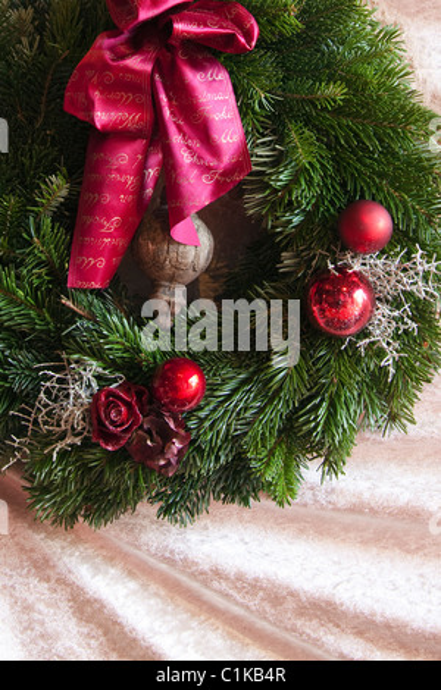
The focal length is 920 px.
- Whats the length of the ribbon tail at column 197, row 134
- Approximately 6.7 in.
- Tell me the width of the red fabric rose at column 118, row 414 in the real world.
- Approximately 1.7 in.
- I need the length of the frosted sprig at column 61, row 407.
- Approximately 4.7 in.
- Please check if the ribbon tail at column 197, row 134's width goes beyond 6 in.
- Nope.
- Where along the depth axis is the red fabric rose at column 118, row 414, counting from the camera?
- Approximately 30.7 in.
